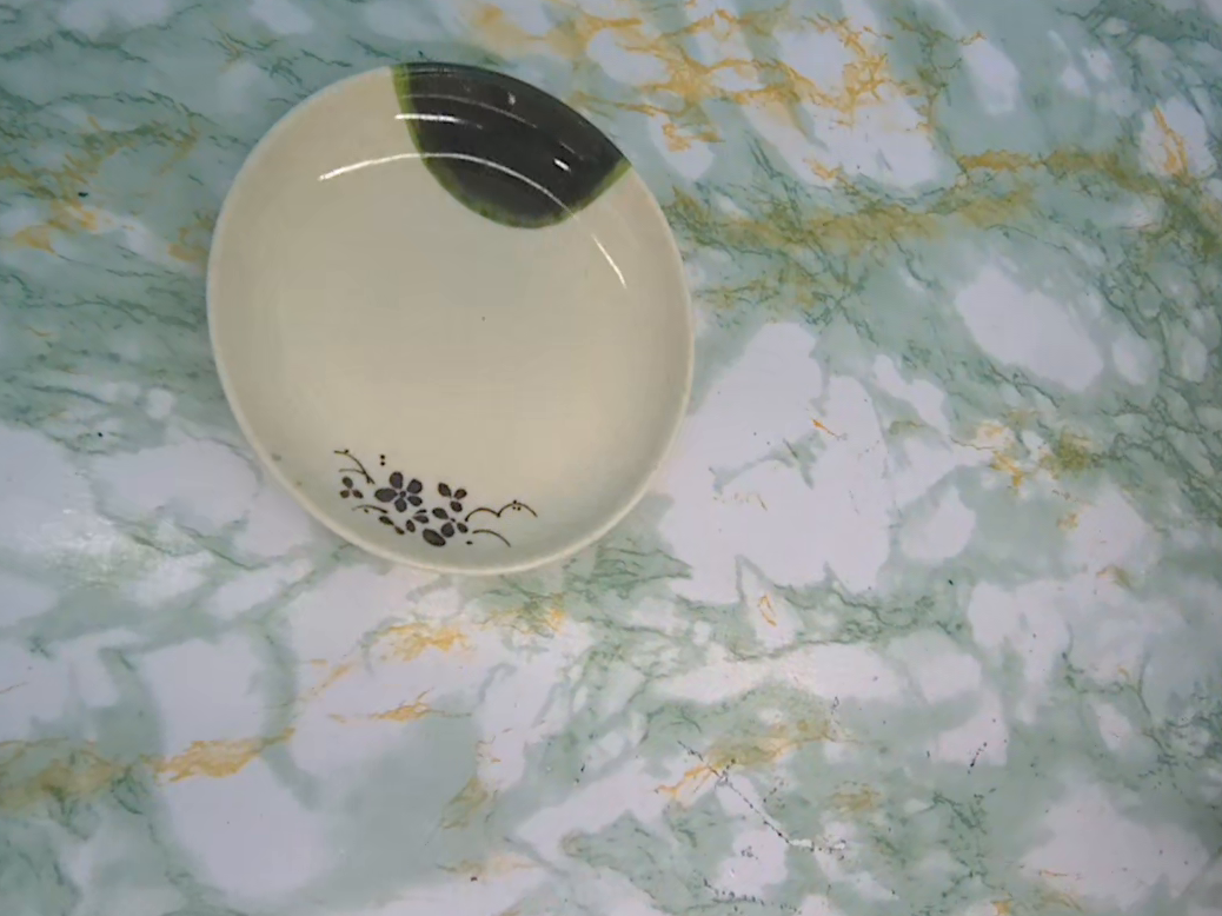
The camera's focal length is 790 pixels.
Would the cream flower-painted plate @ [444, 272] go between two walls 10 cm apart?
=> no
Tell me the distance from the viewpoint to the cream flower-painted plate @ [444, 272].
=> It's roughly 26.3 cm from the lens.
